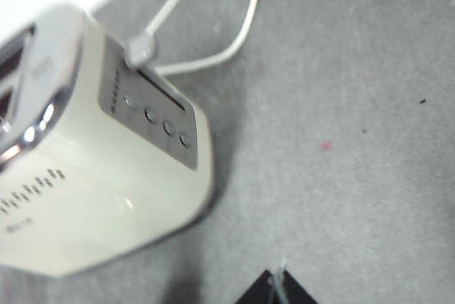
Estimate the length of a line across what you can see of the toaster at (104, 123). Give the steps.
Real size: about 21.9 cm
Opposite edges: (104, 30), (104, 261)
Size in pixels = 261 - 30 = 231 px
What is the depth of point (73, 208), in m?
0.315
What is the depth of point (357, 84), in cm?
36.4
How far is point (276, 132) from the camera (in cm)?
39.2
